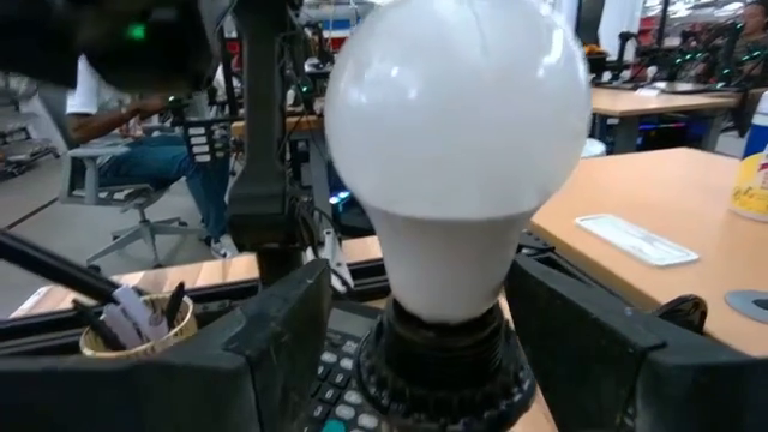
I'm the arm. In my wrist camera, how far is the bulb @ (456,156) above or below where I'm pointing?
Up by 4.0 cm.
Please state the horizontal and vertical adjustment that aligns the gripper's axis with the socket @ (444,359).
Right by 0.5 cm, down by 1.3 cm.
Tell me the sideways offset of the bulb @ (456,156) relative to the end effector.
Right by 0.3 cm.
